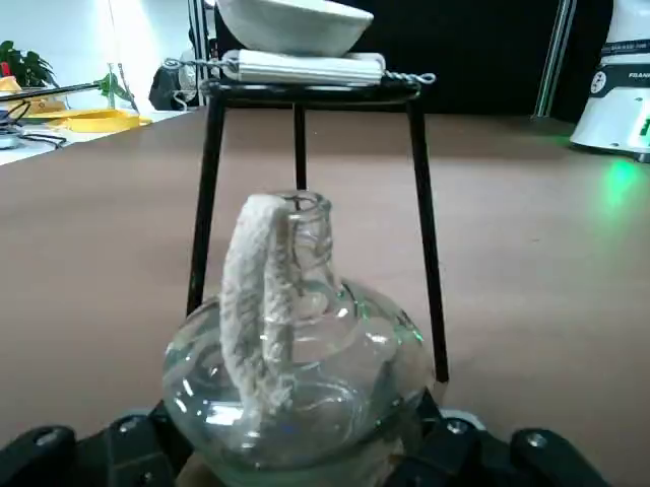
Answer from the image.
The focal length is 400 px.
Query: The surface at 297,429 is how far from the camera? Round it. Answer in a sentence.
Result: Seen from the camera, the surface at 297,429 lies at a depth of 9 cm.
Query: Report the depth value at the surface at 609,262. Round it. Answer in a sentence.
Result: Seen from the camera, the surface at 609,262 lies at a depth of 30 cm.
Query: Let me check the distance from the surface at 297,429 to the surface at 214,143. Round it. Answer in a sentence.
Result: The vector from the surface at 297,429 to the surface at 214,143 has a length of 9 cm.
